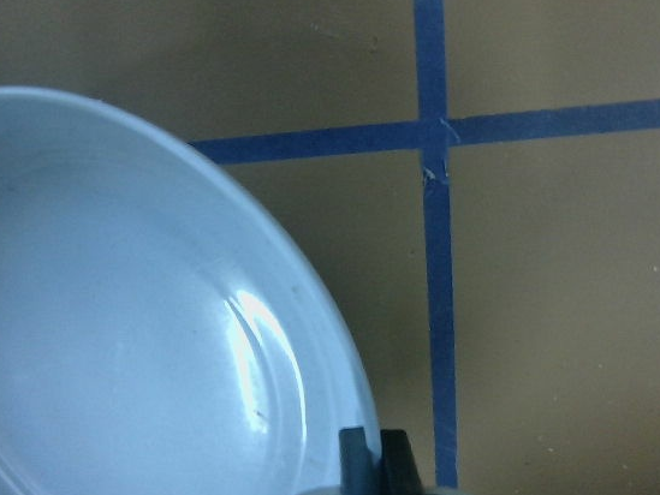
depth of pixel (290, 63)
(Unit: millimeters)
Around 202 millimeters

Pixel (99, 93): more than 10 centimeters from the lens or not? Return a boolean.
True

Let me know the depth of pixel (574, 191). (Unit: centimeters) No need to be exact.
Around 20 centimeters

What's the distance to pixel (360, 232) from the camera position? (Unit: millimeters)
Around 220 millimeters

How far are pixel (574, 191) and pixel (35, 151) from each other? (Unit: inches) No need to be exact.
Around 7 inches

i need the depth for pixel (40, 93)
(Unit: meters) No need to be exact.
Around 0.14 meters

